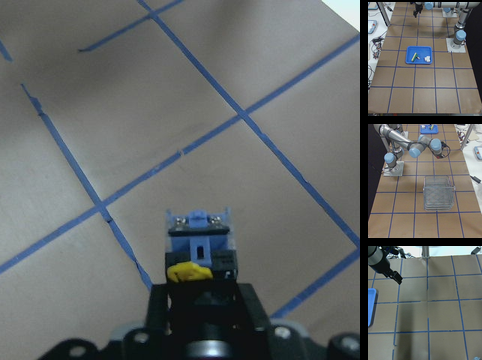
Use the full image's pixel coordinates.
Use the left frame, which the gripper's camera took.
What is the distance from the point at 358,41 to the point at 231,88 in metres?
0.215

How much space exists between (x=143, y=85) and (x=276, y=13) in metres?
0.251

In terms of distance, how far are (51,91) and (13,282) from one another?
28.5cm

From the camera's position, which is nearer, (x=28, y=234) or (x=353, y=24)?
(x=28, y=234)

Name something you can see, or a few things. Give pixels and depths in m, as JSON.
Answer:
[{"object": "button", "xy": [198, 245], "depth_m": 0.165}]

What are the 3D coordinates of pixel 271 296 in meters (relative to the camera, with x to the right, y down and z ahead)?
(0.109, 0.138, 0.413)

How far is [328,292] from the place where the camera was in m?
0.410

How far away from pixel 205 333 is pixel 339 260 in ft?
1.130

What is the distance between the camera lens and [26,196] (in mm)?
476

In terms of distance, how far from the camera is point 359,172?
461mm

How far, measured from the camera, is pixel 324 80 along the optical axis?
0.515 m

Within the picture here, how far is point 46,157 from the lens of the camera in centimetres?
49.5

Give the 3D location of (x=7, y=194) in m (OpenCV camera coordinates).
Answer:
(-0.240, 0.020, 0.479)

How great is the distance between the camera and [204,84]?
1.717ft

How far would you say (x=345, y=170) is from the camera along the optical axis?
46.3 centimetres

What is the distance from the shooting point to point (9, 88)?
1.778 ft

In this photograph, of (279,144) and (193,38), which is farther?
(193,38)

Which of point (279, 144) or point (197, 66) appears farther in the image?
point (197, 66)
